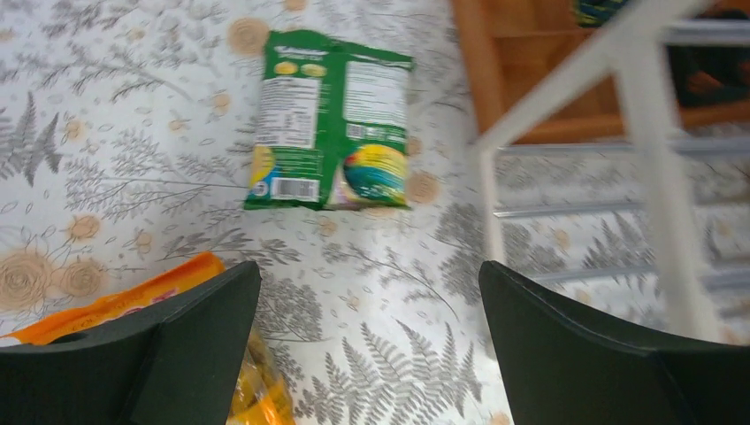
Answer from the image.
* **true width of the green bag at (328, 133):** 12.3 centimetres
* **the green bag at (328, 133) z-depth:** 30.5 centimetres
